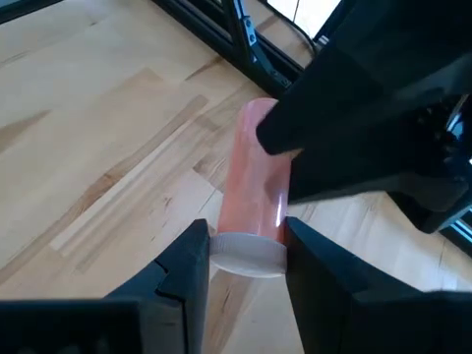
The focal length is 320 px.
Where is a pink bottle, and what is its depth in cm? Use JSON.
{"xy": [248, 251], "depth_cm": 9.0}
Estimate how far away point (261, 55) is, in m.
0.438
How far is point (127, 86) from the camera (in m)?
0.373
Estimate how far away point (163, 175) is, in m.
0.336
